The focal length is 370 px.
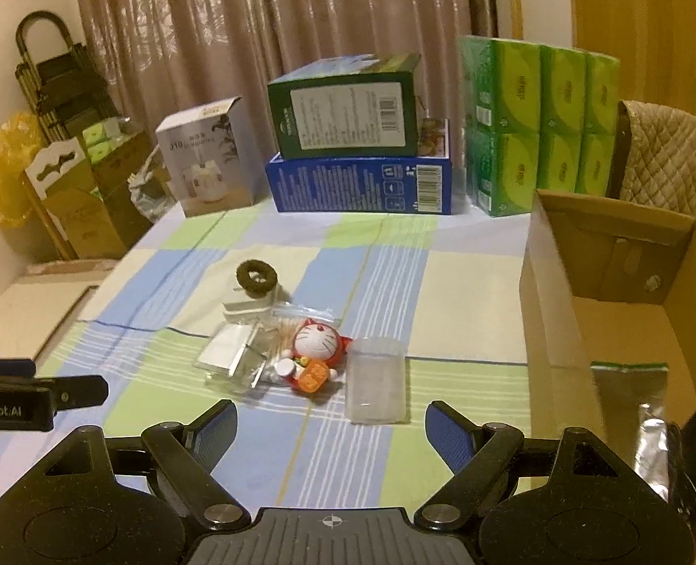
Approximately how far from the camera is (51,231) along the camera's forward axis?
43.44 inches

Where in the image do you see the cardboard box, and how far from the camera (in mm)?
(556, 322), 229 mm

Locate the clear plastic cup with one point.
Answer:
(377, 378)

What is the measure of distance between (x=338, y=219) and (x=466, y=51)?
0.320 meters

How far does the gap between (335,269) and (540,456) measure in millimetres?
396

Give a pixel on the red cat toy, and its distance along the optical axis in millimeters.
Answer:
(315, 354), 320 millimeters

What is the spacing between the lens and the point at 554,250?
242 millimetres

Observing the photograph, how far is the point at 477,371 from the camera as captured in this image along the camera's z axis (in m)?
0.323

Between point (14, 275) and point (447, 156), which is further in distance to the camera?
point (14, 275)

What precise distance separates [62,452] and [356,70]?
51.3 centimetres

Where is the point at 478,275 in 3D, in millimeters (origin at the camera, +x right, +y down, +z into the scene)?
(156, -11, 426)

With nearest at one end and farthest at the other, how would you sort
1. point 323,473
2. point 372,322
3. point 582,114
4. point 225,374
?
point 323,473 → point 225,374 → point 372,322 → point 582,114

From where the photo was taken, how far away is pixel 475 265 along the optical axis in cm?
44.1

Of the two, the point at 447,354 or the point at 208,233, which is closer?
the point at 447,354

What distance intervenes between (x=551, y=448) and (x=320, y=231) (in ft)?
1.577

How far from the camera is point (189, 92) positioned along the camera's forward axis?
1443mm

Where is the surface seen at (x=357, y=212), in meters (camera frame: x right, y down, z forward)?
(0.015, -0.109, 0.565)

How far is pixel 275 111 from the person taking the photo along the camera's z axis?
48.4 cm

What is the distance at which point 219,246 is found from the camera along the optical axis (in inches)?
21.48

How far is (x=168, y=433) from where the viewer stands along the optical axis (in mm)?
80
